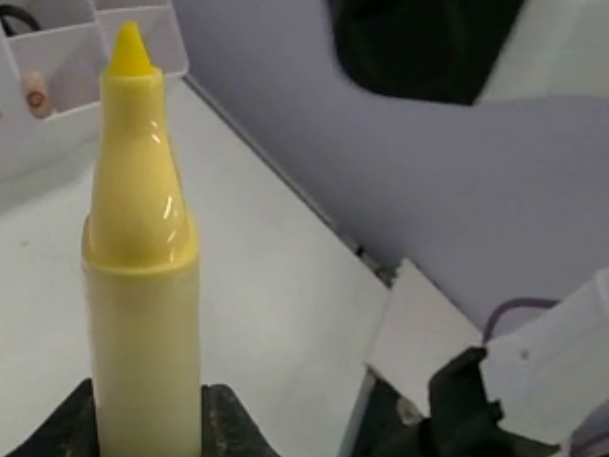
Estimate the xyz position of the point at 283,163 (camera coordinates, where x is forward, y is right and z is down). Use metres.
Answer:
(0.863, -0.024, -0.067)

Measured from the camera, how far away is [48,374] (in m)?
0.474

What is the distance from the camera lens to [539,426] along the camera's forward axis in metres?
0.538

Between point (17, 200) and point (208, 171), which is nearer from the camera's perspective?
point (17, 200)

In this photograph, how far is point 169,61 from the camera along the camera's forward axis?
0.648 meters

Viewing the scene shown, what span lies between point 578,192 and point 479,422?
13.16 inches

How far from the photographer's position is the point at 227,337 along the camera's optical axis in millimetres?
614

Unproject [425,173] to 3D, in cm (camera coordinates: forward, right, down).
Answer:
(83.0, 11.5, -5.2)

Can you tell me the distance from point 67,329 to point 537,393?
11.73 inches

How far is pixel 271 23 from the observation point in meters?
0.799

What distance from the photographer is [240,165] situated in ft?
2.524

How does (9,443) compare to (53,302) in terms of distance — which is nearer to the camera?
(9,443)

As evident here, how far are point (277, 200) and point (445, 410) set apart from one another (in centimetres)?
28.5

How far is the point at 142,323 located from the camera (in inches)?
3.88

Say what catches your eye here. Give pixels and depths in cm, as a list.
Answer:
- yellow marker [138, 320]: 9.8 cm

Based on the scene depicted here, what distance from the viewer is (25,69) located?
1.730 feet

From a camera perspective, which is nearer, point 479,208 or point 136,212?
point 136,212

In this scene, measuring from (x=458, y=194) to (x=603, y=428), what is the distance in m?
0.320
